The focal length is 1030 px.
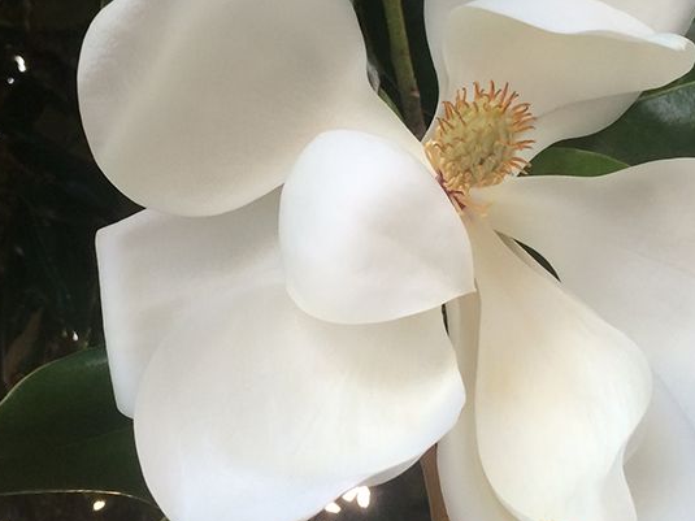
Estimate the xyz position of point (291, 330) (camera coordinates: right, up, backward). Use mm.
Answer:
(-19, -23, -344)

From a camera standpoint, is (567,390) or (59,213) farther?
(59,213)

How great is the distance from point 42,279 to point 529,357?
619mm

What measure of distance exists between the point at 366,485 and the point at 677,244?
0.14 meters

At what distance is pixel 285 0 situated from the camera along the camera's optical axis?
322mm

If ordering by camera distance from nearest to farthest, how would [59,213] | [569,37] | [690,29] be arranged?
1. [569,37]
2. [690,29]
3. [59,213]

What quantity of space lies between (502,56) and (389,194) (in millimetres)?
88

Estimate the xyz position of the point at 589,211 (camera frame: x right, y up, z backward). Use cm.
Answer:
(9, 2, -37)

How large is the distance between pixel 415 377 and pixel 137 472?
0.18 metres

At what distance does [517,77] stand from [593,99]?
31mm

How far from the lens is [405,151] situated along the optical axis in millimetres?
339

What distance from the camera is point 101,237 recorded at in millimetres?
349

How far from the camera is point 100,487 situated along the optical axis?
1.51 feet

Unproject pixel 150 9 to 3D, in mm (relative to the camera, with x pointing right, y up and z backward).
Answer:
(-58, 73, -296)

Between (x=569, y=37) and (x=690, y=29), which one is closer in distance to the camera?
(x=569, y=37)

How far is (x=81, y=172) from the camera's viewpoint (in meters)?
0.90

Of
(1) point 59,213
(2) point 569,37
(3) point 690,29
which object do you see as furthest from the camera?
(1) point 59,213

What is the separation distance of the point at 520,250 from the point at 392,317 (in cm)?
10

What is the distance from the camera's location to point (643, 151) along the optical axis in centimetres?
43

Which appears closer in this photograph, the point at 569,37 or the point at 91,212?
the point at 569,37

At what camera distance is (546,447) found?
1.11ft

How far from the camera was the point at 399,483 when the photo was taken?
1080mm

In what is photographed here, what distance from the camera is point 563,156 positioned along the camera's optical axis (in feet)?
1.31
